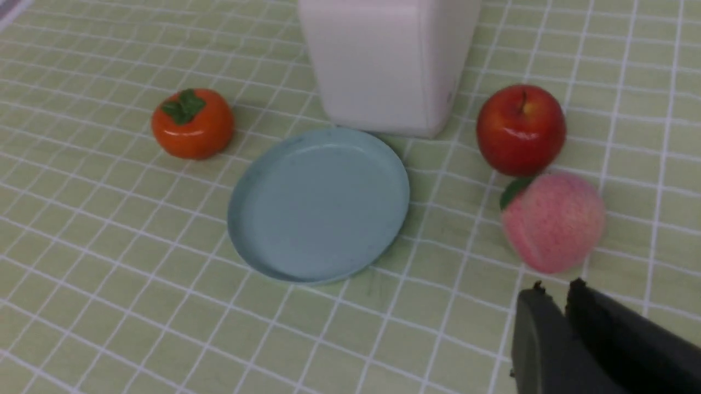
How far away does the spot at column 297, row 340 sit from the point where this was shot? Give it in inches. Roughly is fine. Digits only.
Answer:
17
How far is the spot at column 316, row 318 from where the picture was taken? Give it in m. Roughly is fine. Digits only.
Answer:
0.44
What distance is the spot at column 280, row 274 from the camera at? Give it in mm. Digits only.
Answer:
471
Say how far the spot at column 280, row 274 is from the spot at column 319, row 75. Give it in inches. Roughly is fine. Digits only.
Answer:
8
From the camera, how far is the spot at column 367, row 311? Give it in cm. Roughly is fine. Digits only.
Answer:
44
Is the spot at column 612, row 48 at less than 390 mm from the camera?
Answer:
No
